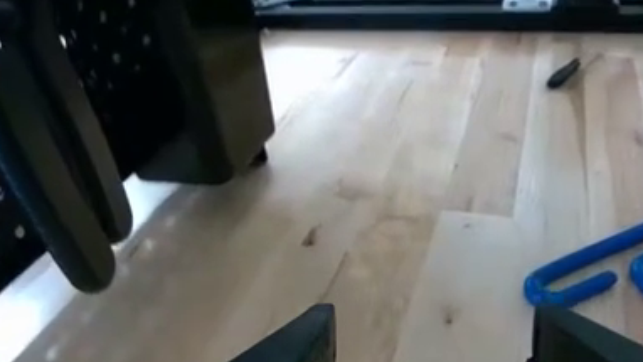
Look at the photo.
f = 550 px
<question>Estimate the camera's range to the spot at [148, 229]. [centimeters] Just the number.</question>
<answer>35.9</answer>
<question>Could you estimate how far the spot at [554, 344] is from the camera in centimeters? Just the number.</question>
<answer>8.8</answer>
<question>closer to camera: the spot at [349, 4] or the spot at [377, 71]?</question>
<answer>spot at [377, 71]</answer>
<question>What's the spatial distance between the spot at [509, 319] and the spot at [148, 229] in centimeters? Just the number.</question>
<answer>22.9</answer>
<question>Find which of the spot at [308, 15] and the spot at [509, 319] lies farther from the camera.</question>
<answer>spot at [308, 15]</answer>
